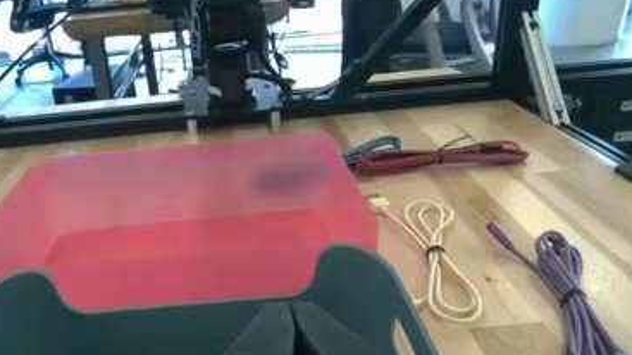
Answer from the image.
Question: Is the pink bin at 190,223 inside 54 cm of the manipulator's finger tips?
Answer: Yes.

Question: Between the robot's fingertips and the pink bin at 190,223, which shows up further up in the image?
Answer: The pink bin at 190,223.

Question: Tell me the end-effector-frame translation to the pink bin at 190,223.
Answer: 5.8 cm left, 10.7 cm down, 38.3 cm forward.

